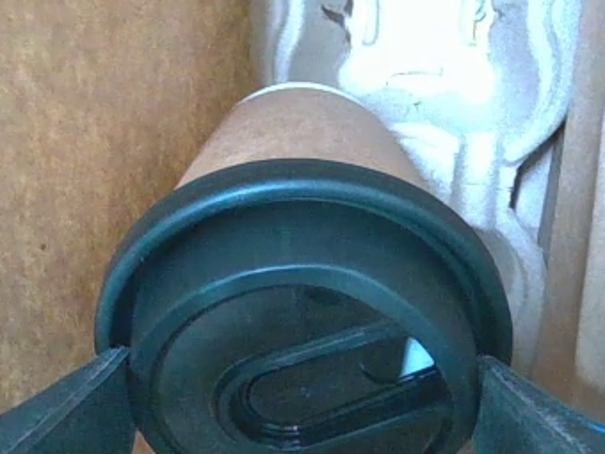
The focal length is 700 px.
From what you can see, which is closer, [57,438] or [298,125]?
[57,438]

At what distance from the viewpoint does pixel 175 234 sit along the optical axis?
0.13 m

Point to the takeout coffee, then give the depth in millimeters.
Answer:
(306, 335), 127 millimeters

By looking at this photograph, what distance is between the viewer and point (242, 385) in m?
0.12

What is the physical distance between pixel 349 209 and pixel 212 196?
0.082 ft

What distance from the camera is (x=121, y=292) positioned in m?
0.13

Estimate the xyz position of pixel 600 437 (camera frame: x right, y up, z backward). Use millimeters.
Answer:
(42, -29, -95)

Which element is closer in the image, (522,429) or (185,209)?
(522,429)

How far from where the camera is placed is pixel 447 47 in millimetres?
192

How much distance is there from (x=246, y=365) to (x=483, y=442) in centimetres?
4.6

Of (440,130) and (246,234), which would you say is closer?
(246,234)

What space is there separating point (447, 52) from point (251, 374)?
11.0 cm

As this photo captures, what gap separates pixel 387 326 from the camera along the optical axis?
124mm

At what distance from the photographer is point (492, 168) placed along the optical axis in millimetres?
192

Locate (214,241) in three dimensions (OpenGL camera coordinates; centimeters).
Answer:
(-1.6, -0.3, -12.5)

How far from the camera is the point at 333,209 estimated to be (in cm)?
12.8

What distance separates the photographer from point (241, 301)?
0.399 ft
